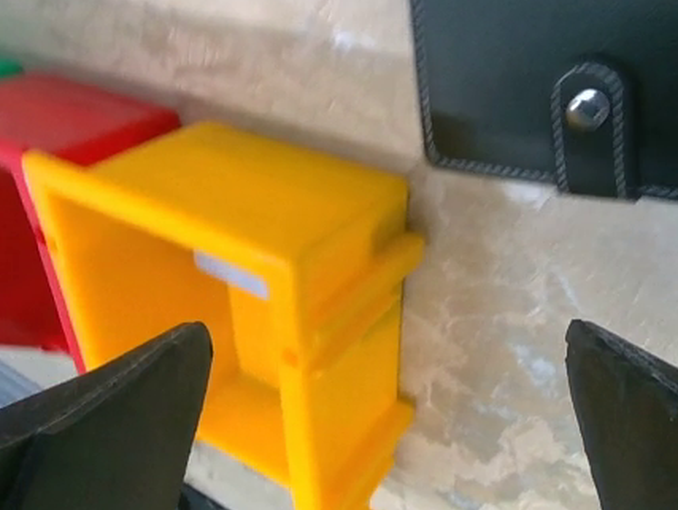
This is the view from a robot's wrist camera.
I want to know how far the surface at (248, 132) is from the camera.
26.2 cm
What's the spatial distance between the surface at (602, 415) and the surface at (278, 73)?
17.5 cm
what is distance of the surface at (118, 439) to the camera
10.3 cm
Give me the depth of the surface at (278, 73).
24.1 cm
